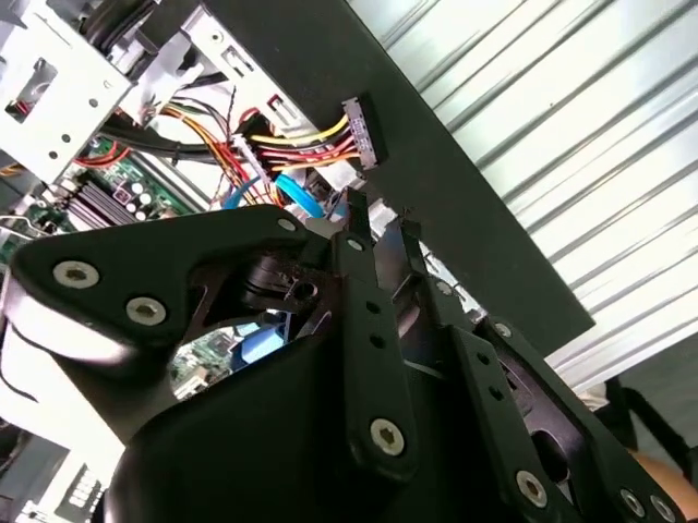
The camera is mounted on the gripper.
is point (x=221, y=173) closer than 62cm to the camera
Reply YES or NO.
YES.
Can you tell me whether point (x=192, y=210) or point (x=649, y=352) is closer to the camera?
Point (x=192, y=210).
I'd like to know which is nearer the camera: point (x=115, y=88) or point (x=586, y=471).
Point (x=586, y=471).
distance from camera to point (x=486, y=148)?
About 34.6cm.
I want to know how far point (x=120, y=174) is from the camera.
About 33.0cm.
Checking: how far is point (x=649, y=352) from point (x=586, y=471)?
About 45.2cm.
